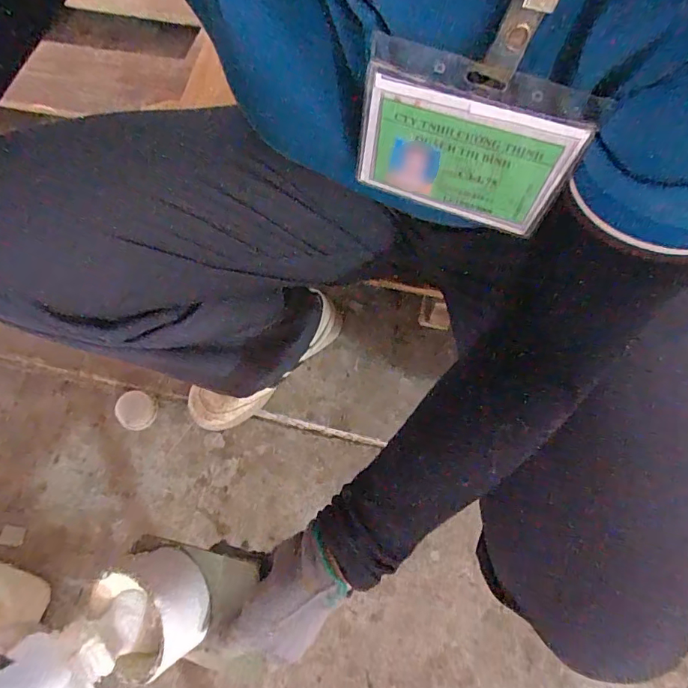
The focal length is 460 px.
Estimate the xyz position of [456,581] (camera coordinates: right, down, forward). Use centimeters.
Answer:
(13.1, 27.7, 54.2)

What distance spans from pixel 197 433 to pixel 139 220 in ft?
1.184

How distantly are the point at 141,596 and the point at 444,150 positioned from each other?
0.395m

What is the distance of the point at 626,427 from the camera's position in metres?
0.323

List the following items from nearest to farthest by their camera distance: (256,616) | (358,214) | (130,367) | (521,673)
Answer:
(256,616) < (358,214) < (521,673) < (130,367)

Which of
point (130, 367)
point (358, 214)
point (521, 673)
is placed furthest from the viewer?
point (130, 367)

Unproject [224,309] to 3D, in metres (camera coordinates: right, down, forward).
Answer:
(-0.105, -0.030, 0.407)

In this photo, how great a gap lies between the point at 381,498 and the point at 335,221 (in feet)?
0.719

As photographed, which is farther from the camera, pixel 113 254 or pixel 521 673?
pixel 521 673

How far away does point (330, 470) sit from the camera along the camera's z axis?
59.4 cm

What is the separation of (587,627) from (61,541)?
0.580 meters

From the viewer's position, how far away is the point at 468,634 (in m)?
0.521

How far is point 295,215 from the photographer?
36.6 cm

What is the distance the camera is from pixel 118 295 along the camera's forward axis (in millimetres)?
315

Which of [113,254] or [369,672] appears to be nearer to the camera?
[113,254]

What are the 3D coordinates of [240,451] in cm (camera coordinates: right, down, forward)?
(-13.6, 14.1, 60.6)

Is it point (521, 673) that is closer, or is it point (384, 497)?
point (384, 497)

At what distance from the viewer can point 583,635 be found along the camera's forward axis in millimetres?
298

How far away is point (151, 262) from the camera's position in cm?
32.6

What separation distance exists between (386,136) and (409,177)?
2.5cm

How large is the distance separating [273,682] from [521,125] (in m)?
0.575

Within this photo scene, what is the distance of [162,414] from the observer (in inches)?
24.52

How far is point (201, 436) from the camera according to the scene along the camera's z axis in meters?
0.612
